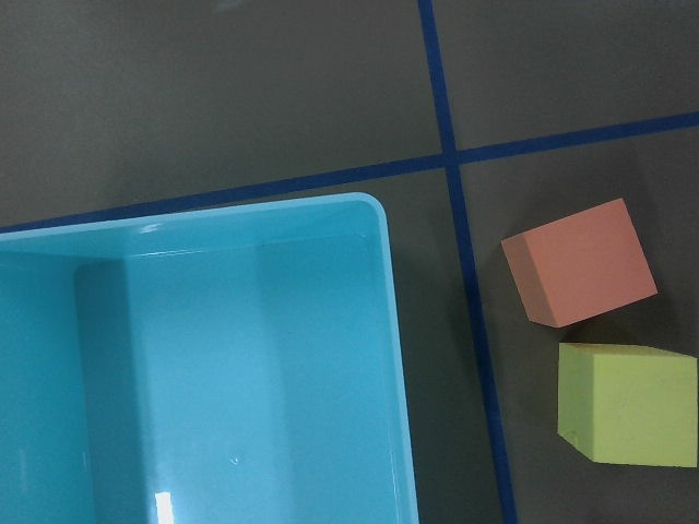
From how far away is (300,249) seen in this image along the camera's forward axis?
0.369m

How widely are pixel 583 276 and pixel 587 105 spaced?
13.8cm

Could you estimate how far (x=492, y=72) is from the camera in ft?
1.203

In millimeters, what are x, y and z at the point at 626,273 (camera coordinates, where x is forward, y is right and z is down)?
(303, 165, 6)

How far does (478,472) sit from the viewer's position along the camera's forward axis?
35.9cm

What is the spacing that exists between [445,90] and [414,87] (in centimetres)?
2.2

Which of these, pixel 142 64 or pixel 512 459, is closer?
pixel 512 459

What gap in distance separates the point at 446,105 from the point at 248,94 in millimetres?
146

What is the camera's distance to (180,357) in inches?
14.59

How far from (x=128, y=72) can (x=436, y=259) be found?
0.270 m

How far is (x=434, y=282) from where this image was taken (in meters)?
0.365

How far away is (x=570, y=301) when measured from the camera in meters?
0.304

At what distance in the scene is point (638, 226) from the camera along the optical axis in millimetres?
358

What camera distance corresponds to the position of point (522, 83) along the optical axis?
365mm

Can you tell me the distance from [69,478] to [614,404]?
0.362 m

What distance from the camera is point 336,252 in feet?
1.205

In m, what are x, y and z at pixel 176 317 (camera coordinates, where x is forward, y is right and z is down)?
(0.372, -0.127, 0.039)

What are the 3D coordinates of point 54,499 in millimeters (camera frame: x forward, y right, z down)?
(337, -197, 157)

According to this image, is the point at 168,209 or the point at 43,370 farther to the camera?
the point at 168,209

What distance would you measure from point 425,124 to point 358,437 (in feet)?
0.755
